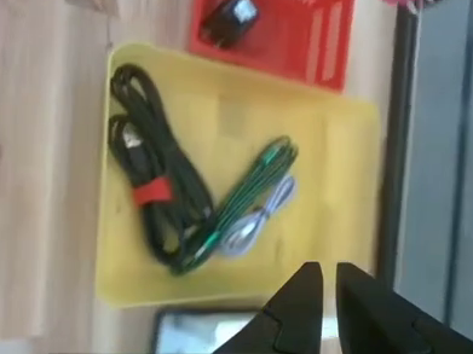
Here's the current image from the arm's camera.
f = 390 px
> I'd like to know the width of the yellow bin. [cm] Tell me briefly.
roughly 25.9 centimeters
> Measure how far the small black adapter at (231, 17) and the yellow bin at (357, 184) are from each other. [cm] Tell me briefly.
Approximately 20.4 centimeters.
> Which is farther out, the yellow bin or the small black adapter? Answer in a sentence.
The yellow bin is more distant.
